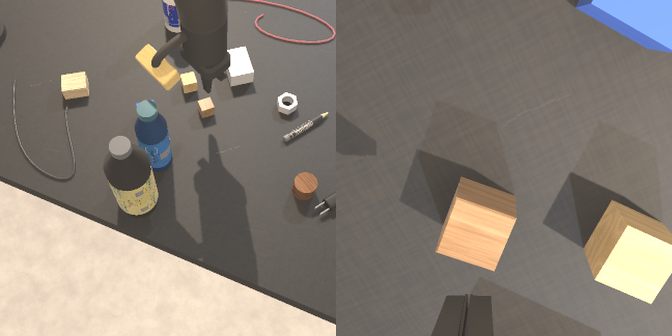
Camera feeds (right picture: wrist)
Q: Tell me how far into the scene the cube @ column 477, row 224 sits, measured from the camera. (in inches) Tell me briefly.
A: It's 6.5 in away.
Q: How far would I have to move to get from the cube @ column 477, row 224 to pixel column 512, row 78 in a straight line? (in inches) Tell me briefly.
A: Roughly 2.3 in.
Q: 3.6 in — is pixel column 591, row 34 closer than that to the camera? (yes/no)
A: No.
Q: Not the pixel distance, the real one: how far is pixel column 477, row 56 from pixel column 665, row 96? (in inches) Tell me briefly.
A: The distance is about 3.0 in.
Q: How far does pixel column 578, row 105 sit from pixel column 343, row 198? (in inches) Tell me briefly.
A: Around 4.1 in, point to point.
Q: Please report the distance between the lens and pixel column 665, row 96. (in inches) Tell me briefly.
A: Close to 6.9 in.
